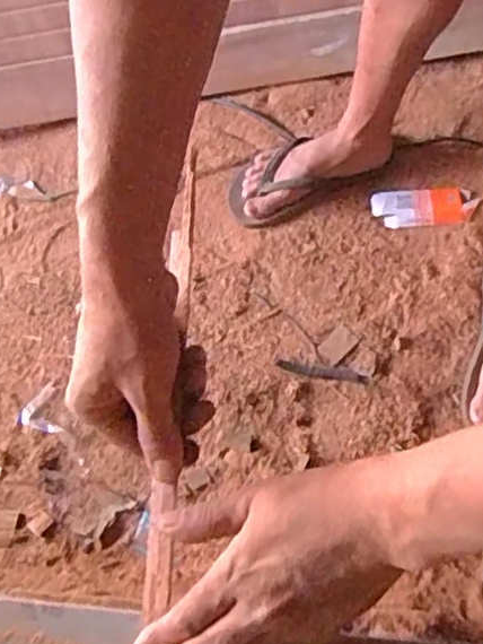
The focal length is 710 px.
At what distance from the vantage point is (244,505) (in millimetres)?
420

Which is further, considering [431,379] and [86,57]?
[431,379]

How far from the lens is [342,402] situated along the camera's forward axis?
0.99 metres

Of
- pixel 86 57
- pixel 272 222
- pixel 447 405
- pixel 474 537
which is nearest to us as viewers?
pixel 474 537

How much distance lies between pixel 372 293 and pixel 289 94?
381 mm

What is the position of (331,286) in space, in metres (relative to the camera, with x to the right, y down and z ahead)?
(0.132, -0.053, 1.044)

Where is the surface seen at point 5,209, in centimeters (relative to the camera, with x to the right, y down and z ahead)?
(-39.7, -18.9, 117.5)

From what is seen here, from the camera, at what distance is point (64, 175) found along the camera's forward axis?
3.908ft

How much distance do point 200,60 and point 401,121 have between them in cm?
80.7

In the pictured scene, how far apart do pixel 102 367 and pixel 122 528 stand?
1.974 ft

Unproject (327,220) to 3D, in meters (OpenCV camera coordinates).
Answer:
(0.132, -0.155, 1.078)

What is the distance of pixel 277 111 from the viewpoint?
116.7cm

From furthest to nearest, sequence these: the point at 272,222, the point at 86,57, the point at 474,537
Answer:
the point at 272,222
the point at 86,57
the point at 474,537

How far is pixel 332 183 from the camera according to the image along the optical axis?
3.573 ft

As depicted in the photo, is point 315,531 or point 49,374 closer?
point 315,531

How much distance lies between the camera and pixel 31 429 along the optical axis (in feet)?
3.36

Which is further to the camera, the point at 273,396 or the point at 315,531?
the point at 273,396

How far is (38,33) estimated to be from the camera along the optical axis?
3.649 ft

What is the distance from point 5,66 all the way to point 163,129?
2.830 feet

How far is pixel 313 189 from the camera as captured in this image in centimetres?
108.1

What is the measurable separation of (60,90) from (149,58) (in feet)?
2.72

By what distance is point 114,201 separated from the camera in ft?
1.30

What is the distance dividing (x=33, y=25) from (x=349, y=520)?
100.9cm
